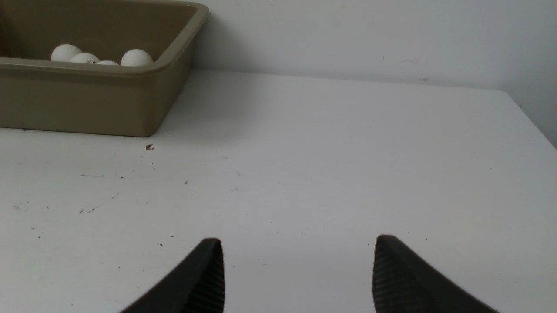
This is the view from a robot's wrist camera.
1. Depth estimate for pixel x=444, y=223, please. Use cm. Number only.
35.2
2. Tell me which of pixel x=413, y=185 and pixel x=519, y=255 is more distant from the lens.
pixel x=413, y=185
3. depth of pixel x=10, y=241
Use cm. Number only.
30.4
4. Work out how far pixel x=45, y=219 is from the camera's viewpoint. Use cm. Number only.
32.5
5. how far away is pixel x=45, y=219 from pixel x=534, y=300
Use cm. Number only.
38.6
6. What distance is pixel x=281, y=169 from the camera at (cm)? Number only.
39.8
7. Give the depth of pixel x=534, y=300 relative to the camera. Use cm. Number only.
29.2
